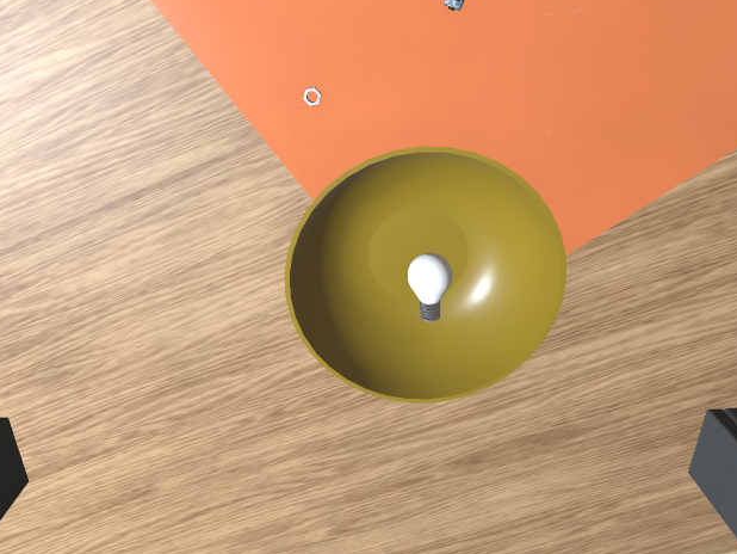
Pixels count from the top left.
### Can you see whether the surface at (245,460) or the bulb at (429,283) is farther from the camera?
the surface at (245,460)

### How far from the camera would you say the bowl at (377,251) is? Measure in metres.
about 0.375 m

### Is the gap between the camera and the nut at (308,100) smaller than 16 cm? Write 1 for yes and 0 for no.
0

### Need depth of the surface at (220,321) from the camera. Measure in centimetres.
about 40.3 cm

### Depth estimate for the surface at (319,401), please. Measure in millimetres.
about 432 mm

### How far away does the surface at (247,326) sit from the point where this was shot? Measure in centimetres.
about 40.5 cm

